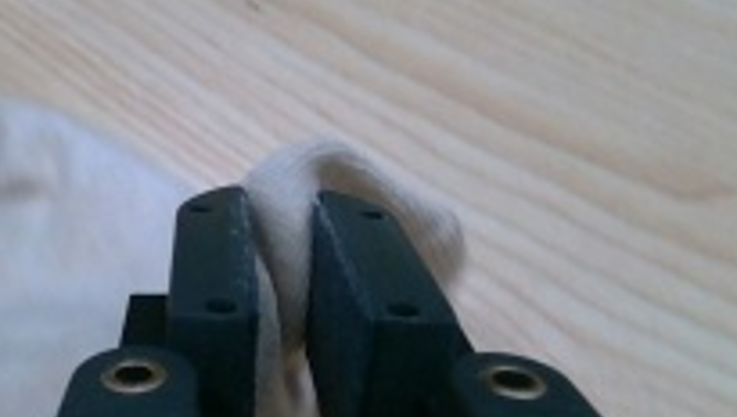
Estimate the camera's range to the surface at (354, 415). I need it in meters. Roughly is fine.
0.08 meters
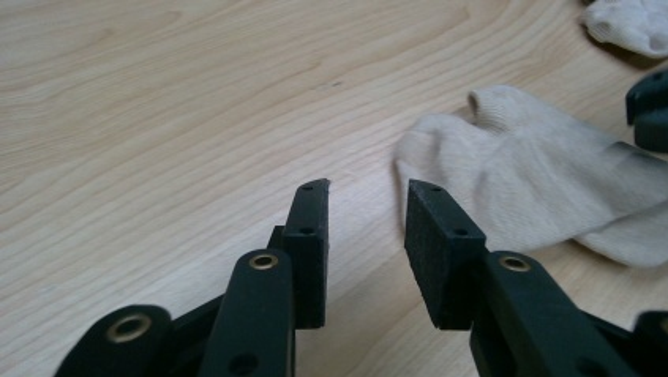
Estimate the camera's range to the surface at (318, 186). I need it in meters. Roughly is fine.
0.10 meters
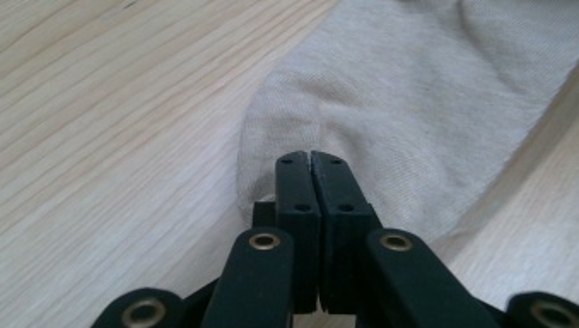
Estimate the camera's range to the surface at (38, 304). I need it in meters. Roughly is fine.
0.10 meters
